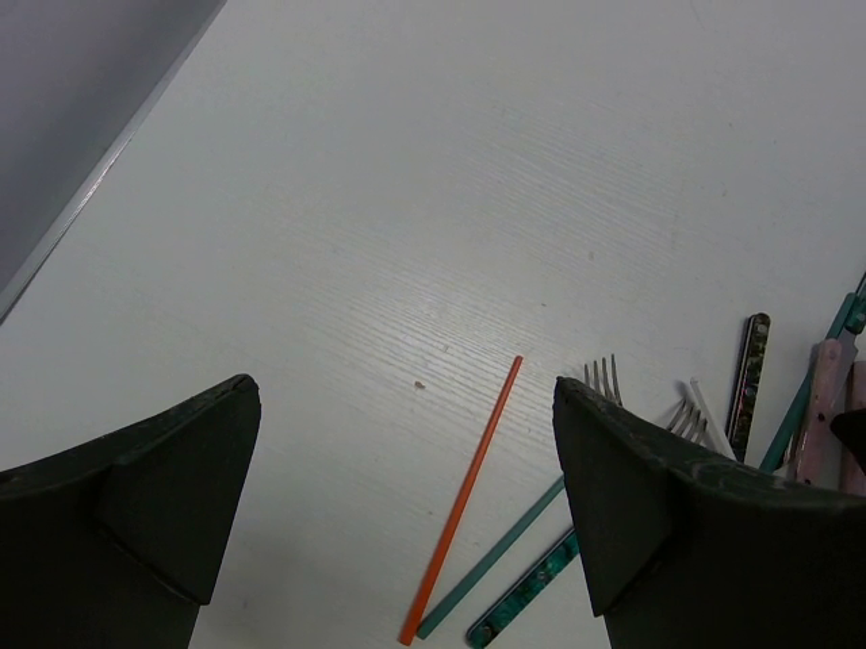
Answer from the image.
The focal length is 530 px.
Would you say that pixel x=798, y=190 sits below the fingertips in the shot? No.
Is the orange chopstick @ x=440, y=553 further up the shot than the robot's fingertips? No.
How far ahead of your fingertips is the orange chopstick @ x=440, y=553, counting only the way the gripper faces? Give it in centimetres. That'd be 1.7 centimetres.
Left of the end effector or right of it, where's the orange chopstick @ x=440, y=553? From what I can see, right.
